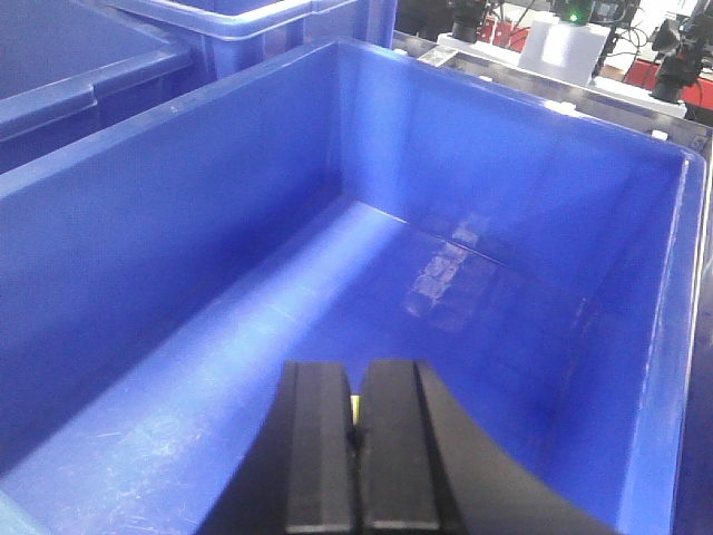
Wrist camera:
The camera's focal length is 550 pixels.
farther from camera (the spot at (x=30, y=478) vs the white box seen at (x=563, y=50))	The white box seen at (x=563, y=50)
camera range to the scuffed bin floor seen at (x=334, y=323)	19.0 in
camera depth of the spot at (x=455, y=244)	23.5 in
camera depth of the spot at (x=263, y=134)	18.8 in
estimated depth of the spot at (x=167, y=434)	14.8 in
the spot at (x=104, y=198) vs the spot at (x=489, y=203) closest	The spot at (x=104, y=198)
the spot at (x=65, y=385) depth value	15.0 in
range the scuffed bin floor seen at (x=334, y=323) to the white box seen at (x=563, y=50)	38.7 in
